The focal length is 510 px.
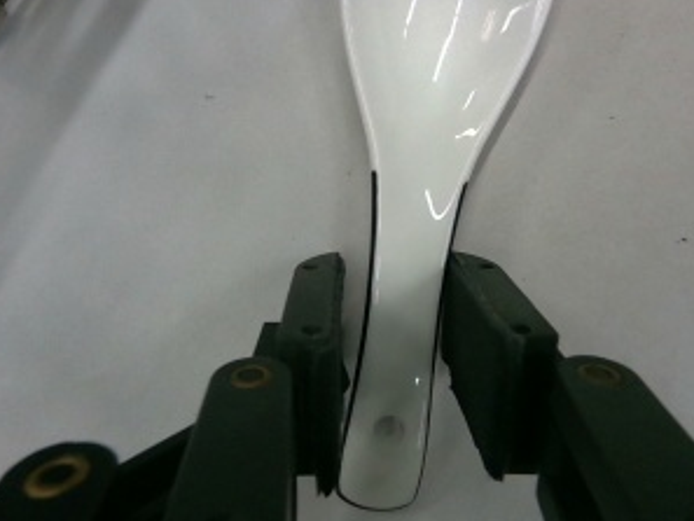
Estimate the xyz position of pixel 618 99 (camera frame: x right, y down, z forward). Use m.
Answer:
(0.061, -0.036, 0.112)

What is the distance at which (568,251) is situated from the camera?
0.364 ft

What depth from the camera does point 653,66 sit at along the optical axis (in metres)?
0.112

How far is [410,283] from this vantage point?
0.285ft

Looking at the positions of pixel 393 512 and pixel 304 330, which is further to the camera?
pixel 393 512

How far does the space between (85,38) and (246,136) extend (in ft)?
0.142

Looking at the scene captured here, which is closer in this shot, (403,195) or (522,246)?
(403,195)

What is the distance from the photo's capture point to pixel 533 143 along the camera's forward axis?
112mm

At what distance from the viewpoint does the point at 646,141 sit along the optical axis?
0.112 metres

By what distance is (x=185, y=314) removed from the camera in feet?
0.367

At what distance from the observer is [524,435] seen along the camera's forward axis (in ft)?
0.231

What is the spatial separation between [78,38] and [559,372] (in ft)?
0.394

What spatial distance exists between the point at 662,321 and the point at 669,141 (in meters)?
0.040

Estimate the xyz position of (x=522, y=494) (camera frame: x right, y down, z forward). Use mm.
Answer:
(38, 51, 109)

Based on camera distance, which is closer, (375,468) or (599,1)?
(375,468)

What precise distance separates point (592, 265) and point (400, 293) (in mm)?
51

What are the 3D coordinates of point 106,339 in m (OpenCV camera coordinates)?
(-0.053, 0.017, 0.112)

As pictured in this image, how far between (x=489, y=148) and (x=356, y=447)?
0.227ft

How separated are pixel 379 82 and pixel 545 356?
0.173 feet

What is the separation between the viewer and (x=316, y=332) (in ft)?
0.235

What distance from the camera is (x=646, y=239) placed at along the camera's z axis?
0.111m
